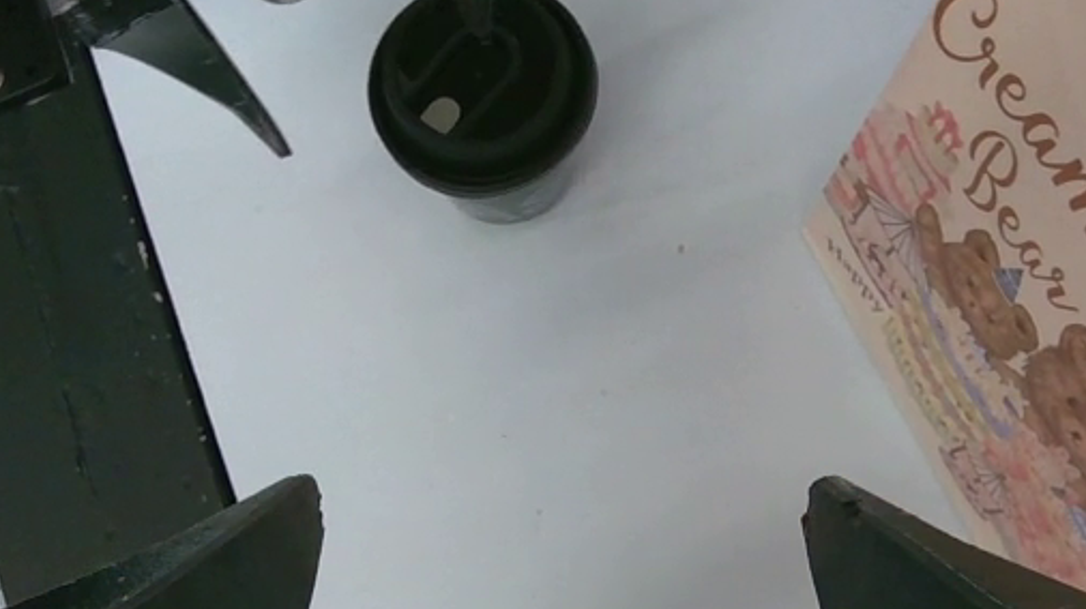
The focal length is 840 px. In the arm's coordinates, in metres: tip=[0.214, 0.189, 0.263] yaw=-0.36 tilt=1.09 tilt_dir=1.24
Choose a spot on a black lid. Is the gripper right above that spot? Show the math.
Black lid: at (475, 114)
Where the gripper would land: (596, 536)
Error right in the picture: about -0.042 m
Error up in the picture: about 0.158 m
Picture right, in the arm's axes = (cos(yaw), sin(yaw)) = (cos(-0.36), sin(-0.36)) = (0.936, -0.352)
Picture up, in the arm's axes = (-sin(yaw), cos(yaw)) = (0.352, 0.936)
Move = error right * picture right + error up * picture up = -0.042 * (0.936, -0.352) + 0.158 * (0.352, 0.936) = (0.016, 0.163) m
New position = tip + move = (0.214, 0.189) + (0.016, 0.163) = (0.230, 0.352) m
Distance to move = sqrt(0.016^2 + 0.163^2) = 0.164 m
Lined up (within 0.02 m)? 0.164 >= 0.02, so no
